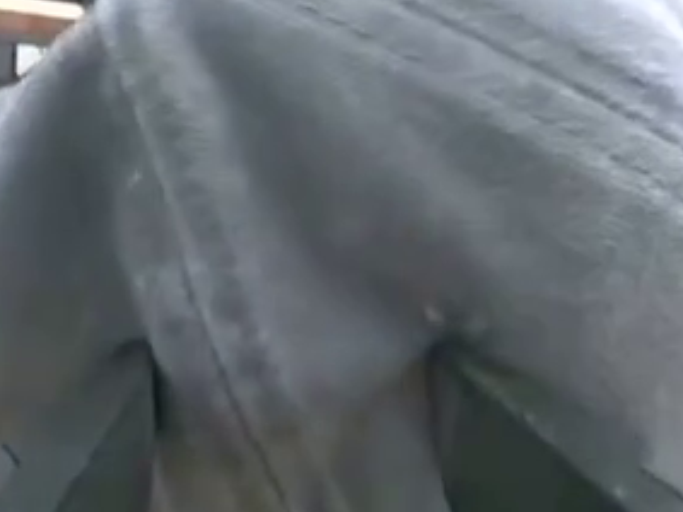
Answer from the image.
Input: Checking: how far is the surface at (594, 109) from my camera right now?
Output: 9.8 centimetres.
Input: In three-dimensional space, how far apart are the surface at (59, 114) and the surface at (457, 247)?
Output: 5.3 centimetres.
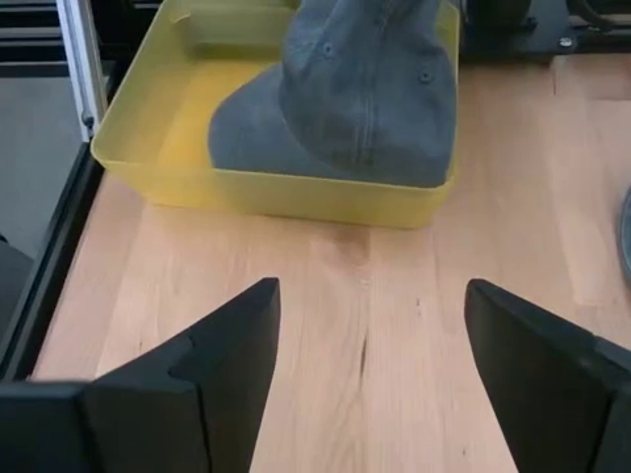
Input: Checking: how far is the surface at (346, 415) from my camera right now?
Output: 27.5 centimetres.
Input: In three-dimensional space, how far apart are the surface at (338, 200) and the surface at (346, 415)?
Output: 14.5 centimetres.
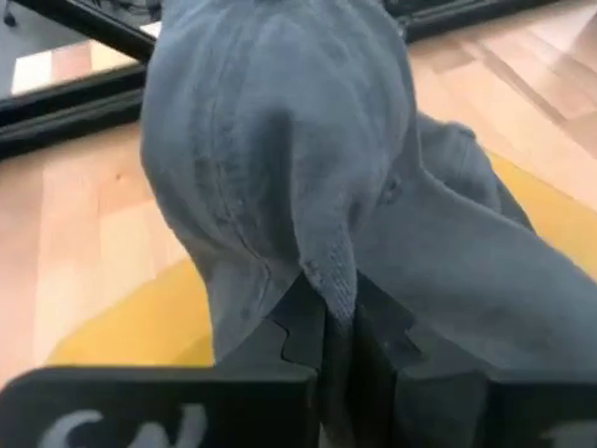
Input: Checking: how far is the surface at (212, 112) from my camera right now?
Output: 9.7 centimetres.
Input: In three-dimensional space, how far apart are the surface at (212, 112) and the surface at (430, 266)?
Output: 7.7 centimetres.
